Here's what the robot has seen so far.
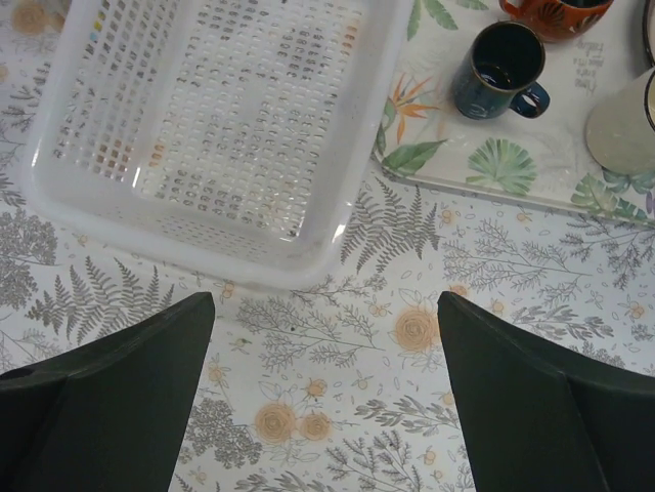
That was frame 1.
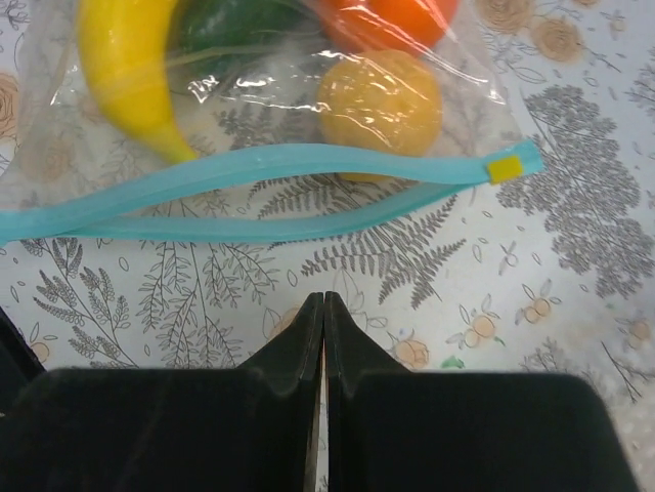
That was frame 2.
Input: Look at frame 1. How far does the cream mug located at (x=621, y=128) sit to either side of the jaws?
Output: 26.6 centimeters right, roughly.
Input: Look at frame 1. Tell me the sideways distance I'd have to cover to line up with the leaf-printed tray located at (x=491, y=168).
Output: About 17.1 centimeters right, I think.
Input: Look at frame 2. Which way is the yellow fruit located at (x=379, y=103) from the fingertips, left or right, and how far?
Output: Around 2.5 centimeters right.
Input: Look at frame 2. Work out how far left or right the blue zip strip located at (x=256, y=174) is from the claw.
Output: 2.8 centimeters left.
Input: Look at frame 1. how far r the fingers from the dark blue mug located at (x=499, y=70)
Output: Around 33.6 centimeters, I'd say.
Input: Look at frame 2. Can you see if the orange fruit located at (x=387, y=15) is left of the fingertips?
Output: no
